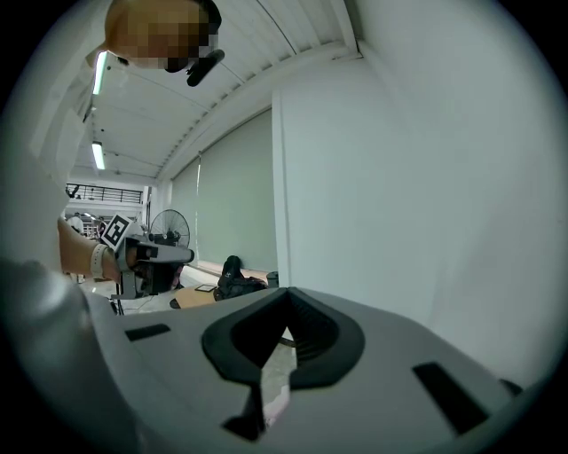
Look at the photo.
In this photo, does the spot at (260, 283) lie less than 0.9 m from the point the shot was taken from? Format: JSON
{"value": false}
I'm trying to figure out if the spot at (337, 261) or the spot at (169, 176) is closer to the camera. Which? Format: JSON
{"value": "spot at (337, 261)"}
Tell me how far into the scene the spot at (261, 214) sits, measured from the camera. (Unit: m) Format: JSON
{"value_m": 1.33}
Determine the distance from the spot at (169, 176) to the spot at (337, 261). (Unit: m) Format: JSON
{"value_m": 4.01}
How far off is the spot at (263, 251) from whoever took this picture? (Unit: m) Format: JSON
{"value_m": 1.34}
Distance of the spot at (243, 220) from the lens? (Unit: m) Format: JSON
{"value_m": 1.45}
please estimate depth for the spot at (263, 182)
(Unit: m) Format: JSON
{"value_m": 1.31}
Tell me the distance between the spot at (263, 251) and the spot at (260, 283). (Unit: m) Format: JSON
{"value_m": 0.32}
